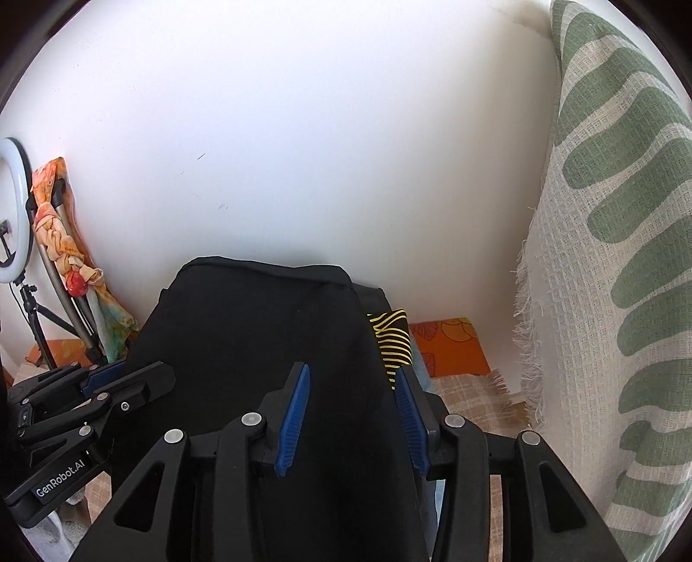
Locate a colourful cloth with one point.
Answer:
(65, 241)

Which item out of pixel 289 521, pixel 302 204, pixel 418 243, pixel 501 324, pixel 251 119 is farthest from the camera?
pixel 501 324

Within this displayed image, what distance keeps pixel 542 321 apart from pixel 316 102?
25.6 cm

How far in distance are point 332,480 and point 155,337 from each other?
0.151 metres

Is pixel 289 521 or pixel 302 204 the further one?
pixel 302 204

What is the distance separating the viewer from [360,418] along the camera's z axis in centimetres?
14.0

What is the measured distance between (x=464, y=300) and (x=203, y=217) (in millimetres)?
313

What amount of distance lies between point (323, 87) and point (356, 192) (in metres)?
0.100

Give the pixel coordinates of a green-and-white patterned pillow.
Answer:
[613, 259]

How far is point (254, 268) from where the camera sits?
0.741 ft

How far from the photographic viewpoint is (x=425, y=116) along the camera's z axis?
6.96 inches

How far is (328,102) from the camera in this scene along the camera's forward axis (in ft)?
0.557

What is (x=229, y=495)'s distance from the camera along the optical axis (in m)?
0.046

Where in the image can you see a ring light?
(13,212)

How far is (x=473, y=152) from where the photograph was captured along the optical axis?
0.195 metres

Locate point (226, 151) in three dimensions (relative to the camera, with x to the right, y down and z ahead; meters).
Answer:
(-0.107, -0.131, 0.190)

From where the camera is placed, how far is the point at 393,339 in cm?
22.1

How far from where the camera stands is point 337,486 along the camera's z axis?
0.111 meters

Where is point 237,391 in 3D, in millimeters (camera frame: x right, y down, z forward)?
(-71, 58, 153)

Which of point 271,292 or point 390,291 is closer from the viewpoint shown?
point 271,292
